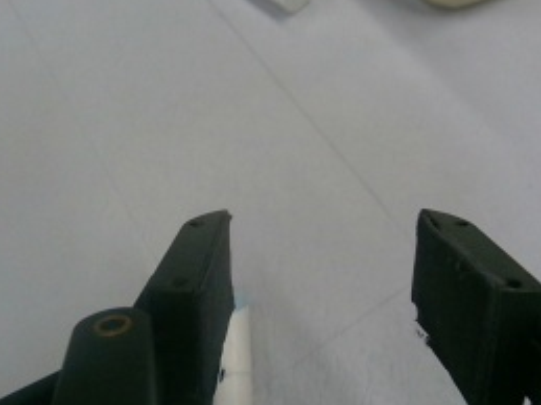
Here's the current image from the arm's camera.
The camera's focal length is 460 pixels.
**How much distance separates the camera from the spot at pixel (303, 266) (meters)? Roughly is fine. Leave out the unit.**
0.18

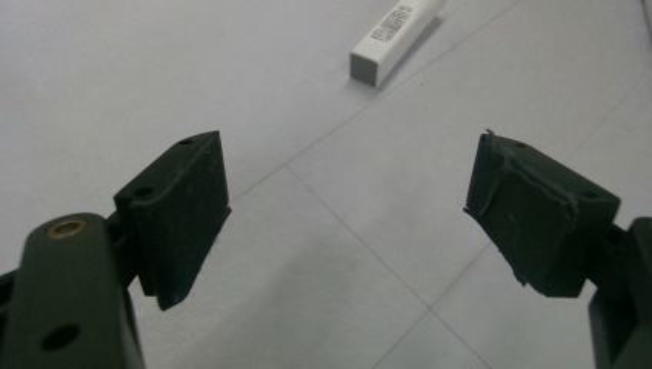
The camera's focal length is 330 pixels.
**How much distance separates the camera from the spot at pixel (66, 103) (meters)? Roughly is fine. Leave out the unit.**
0.20

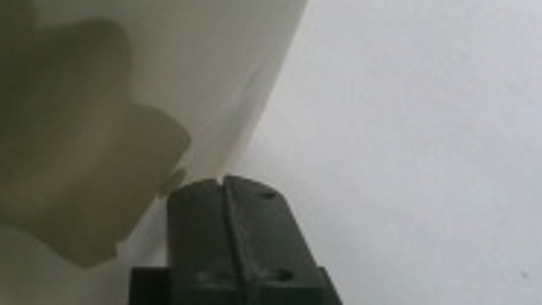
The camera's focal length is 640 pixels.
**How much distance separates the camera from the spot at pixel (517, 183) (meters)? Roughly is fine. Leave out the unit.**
0.16

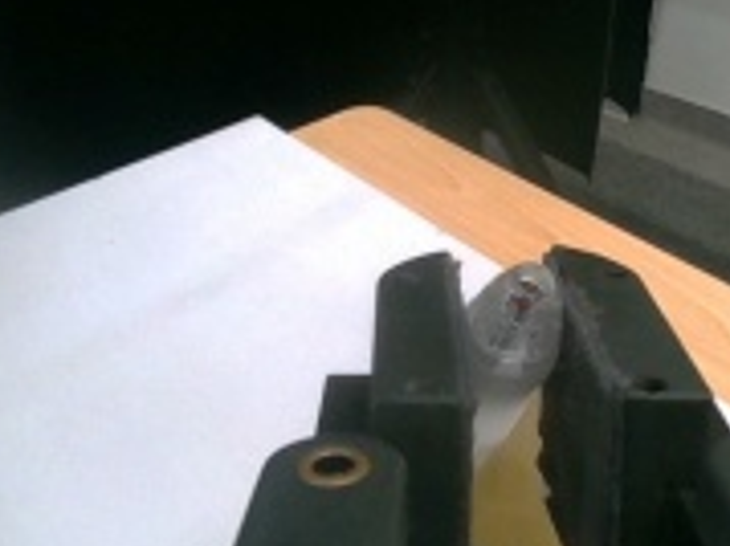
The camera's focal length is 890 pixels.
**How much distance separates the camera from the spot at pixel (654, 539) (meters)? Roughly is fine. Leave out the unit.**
0.08

